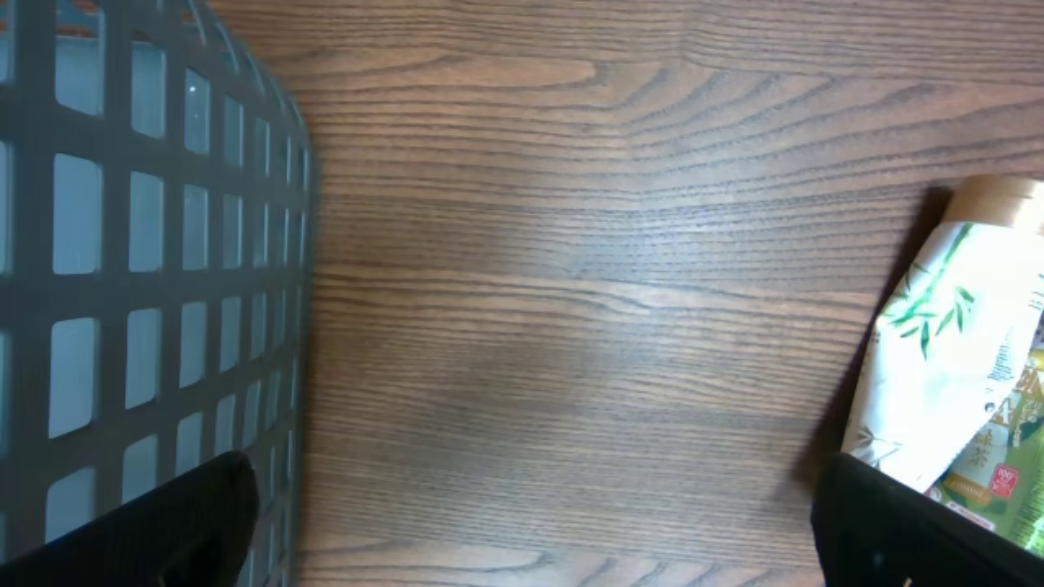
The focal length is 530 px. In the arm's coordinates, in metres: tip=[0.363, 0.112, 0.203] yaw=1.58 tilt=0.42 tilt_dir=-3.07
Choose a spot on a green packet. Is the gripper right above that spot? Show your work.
Green packet: pixel (990, 483)
Where the gripper would land: (534, 341)
Offset right in the image ≈ 0.235 m
Offset up in the image ≈ -0.066 m
Image right, in the arm's axes = (cos(yaw), sin(yaw)) = (cos(1.58), sin(1.58)) = (-0.009, 1.000)
Image up, in the arm's axes = (-sin(yaw), cos(yaw)) = (-1.000, -0.009)
Move = offset right × image right + offset up × image up = 0.235 × (-0.009, 1.000) + (-0.066) × (-1.000, -0.009) = (0.064, 0.236) m
Target = tip + move = (0.363, 0.112) + (0.064, 0.236) = (0.427, 0.348) m
Distance to move = √(0.064² + 0.236²) = 0.245 m
Lined up (within 0.02 m)? 0.245 ≥ 0.02, so no
